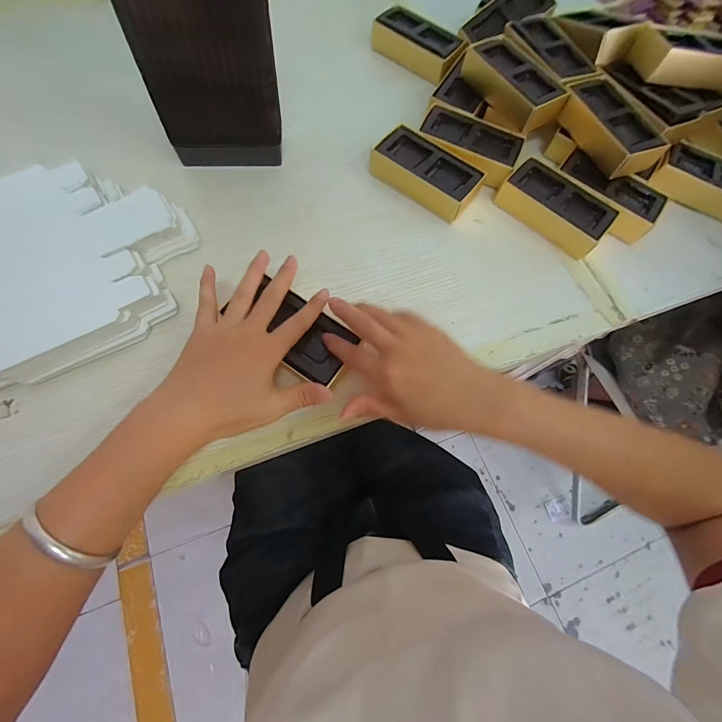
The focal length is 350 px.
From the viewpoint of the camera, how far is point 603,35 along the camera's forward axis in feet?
1.27

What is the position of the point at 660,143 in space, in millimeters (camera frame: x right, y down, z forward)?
(310, -226, 363)

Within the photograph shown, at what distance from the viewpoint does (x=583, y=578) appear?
92.8 cm

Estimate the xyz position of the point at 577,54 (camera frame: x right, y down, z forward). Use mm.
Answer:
(254, -360, 411)

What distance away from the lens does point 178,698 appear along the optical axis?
785 mm

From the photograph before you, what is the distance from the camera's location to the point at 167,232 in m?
0.33

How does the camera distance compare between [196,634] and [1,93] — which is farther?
[196,634]

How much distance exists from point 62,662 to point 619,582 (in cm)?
133.9

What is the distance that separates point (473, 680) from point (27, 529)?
10.35 inches

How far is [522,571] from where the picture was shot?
0.93m

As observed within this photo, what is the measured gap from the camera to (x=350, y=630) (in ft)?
0.86

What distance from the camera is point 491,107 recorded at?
411mm

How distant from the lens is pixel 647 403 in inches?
23.90

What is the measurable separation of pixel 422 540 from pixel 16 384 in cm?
39.6

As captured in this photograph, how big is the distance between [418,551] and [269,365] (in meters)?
0.25

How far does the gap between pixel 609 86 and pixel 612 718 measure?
21.51 inches

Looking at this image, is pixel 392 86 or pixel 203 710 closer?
pixel 392 86

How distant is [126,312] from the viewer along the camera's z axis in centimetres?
29.8

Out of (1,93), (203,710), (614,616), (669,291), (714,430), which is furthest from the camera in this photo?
(614,616)

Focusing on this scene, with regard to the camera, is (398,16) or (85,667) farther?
(85,667)

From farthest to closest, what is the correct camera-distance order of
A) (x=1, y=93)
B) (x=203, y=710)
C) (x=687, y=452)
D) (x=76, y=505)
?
1. (x=203, y=710)
2. (x=1, y=93)
3. (x=687, y=452)
4. (x=76, y=505)

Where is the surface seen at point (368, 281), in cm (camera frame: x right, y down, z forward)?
(0.8, -8.0, 35.2)
